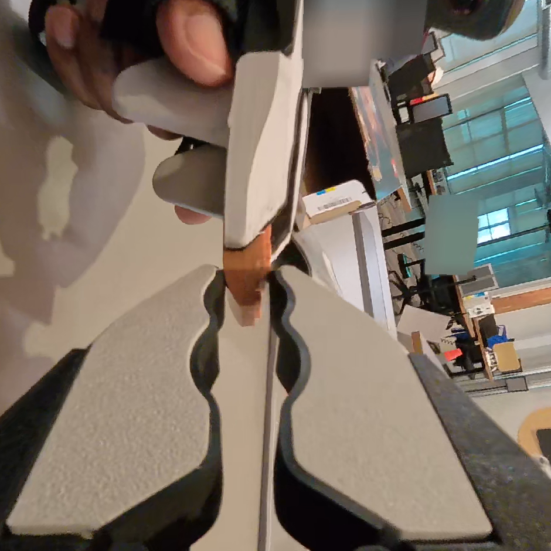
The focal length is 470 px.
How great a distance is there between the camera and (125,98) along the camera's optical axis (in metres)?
0.150

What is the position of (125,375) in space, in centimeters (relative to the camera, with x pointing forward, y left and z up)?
(8.5, 2.8, -1.9)

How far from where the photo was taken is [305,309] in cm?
10.7

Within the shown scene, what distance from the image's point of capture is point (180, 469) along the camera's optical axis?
0.224ft

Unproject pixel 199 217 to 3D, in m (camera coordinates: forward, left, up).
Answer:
(0.198, 0.033, 0.023)

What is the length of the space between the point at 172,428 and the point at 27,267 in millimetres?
134

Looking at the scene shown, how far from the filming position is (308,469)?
0.070 m

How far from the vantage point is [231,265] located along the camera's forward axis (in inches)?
5.48

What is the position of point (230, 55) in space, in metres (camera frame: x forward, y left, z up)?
(0.147, 0.014, 0.065)

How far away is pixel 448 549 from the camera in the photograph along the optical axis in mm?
61

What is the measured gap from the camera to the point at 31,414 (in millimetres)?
76

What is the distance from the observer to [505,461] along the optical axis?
0.074m

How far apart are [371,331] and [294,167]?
0.096 metres

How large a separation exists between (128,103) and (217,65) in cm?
3.1

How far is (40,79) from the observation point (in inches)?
8.48

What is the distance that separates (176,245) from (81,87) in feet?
0.329
